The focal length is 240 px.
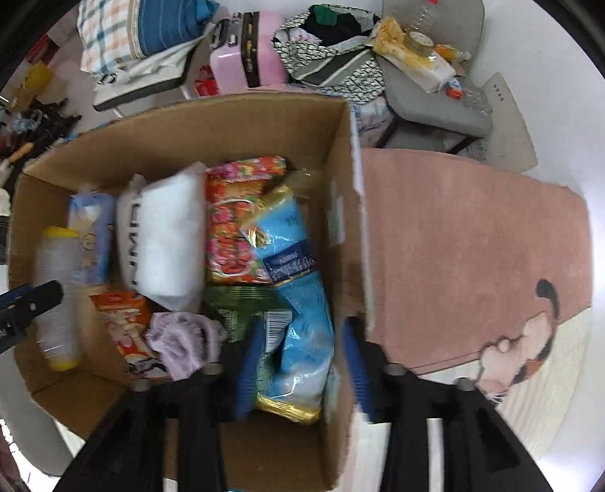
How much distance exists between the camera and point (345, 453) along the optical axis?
0.341 feet

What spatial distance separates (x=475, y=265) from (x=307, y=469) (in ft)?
0.882

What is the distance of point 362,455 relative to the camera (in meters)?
0.208

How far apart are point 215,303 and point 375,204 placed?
17.3 cm

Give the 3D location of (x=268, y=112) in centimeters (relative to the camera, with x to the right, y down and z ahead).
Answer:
(-2.1, -8.4, 13.6)

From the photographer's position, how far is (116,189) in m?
0.216

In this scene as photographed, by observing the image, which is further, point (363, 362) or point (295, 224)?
point (295, 224)

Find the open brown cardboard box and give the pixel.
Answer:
[336,158]

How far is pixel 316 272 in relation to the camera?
0.551 feet

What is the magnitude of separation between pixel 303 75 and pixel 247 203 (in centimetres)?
62.5

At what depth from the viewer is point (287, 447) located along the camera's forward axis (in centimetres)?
14.6

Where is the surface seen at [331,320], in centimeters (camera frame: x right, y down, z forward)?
(2.1, 5.4, 17.2)

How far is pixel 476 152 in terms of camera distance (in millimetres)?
691

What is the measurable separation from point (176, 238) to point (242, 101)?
101mm

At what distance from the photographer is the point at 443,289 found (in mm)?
229

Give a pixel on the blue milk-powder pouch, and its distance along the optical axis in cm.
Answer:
[300, 308], 16.9 cm

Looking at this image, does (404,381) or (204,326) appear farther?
(204,326)

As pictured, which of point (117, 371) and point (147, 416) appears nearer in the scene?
point (147, 416)

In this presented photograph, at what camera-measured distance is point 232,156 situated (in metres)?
0.190
